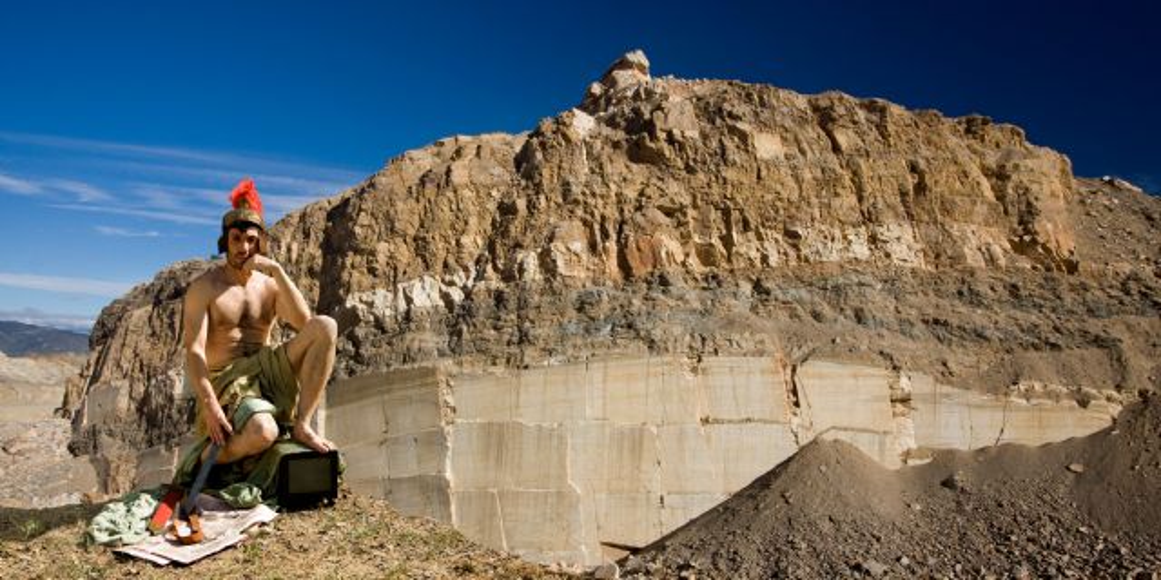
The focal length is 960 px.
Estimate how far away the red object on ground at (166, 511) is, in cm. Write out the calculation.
Edges: (178, 489), (154, 533)
Actual size ≈ 37.2 cm
Size in the image = √((178 − 154)² + (533 − 489)²) = 50 px
Distance = focal length × actual size ÷ size in the image = 960 × 37.2 ÷ 50 = 714.2 cm
